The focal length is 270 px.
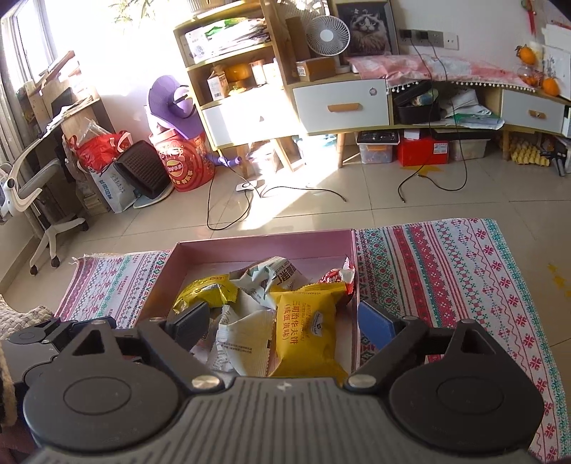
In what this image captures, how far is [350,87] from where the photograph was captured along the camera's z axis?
85.8 centimetres

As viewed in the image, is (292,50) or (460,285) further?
(292,50)

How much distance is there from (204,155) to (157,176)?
0.308 m

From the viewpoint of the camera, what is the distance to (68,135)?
43.53 inches

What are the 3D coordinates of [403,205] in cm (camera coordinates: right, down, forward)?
(42.9, -13.5, 87.9)

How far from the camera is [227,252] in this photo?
1.209ft

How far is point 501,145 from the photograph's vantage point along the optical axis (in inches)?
36.81

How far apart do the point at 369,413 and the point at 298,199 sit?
1.021 m

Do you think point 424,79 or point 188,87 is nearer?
point 424,79

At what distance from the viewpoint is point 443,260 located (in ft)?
0.971

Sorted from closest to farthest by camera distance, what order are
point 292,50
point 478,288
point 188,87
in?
1. point 478,288
2. point 292,50
3. point 188,87

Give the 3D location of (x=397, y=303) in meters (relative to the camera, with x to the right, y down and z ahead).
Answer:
(0.127, 0.067, 0.272)

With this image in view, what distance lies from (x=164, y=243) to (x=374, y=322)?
3.586ft

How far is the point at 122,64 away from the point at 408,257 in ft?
5.516

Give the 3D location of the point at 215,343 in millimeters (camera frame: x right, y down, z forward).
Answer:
(-74, 109, 269)

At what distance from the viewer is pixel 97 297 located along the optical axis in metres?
0.393

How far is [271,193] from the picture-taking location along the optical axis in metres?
1.119

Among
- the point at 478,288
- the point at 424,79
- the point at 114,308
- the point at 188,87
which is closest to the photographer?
the point at 478,288

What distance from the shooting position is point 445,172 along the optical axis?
0.961 metres

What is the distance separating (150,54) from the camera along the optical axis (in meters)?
1.020

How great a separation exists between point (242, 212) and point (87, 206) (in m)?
1.268

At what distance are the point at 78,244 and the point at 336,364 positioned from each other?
171.2 centimetres
